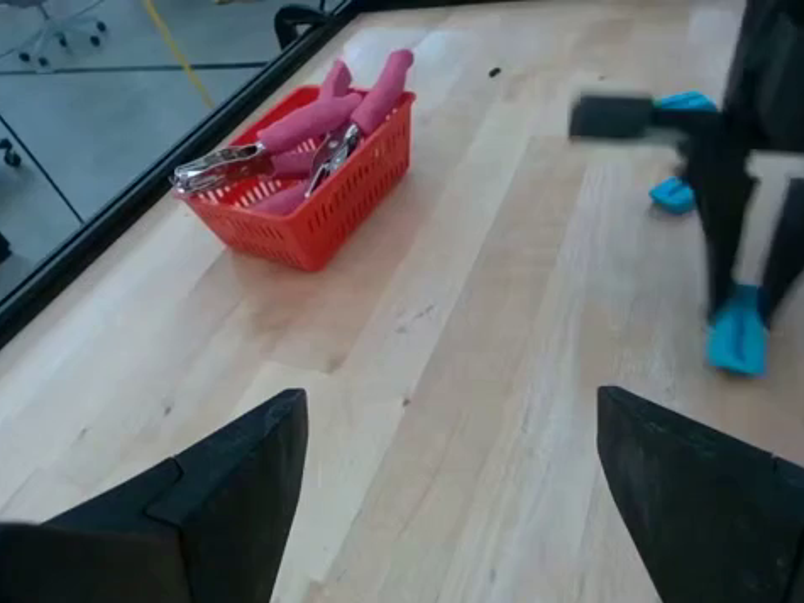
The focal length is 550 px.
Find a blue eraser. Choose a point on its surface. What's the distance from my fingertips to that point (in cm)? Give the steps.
Where the fingertips would meet: pixel (446, 407), depth ~ 11.0 cm
Blue eraser: pixel (738, 331), depth ~ 24.8 cm
Forward = object depth - fingertip depth = 24.8 - 11.0 = 13.8 cm
Right of the fingertips ~ 14.6 cm
Down from the fingertips ~ -1.0 cm
Distance = sqrt(forward**2 + right**2 + down**2) = sqrt(13.8**2 + 14.6**2 + (-1.0)**2) = 20.1 cm
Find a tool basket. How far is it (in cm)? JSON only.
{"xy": [298, 239], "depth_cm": 33.3}
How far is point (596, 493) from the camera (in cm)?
22.5
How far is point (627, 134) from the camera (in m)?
0.230
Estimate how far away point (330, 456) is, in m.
0.265
